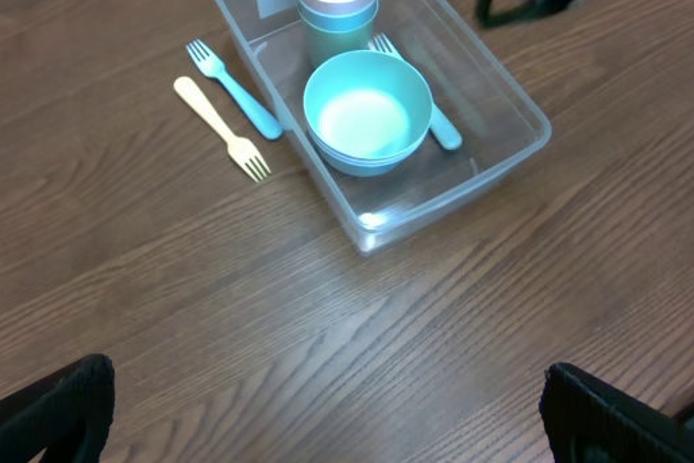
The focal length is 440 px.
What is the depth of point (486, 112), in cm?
41.3
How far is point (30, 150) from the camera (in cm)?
46.7
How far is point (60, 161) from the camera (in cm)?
46.1
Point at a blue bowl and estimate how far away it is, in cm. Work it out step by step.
Pixel: (350, 22)
Opposite edges: (303, 17), (374, 14)
Size in the image = sqrt((374 - 303)**2 + (17 - 14)**2) = 71 px
Physical size ~ 6.6 cm
Distance = focal length * physical size / size in the image = 440 * 6.6 / 71 = 40.9 cm
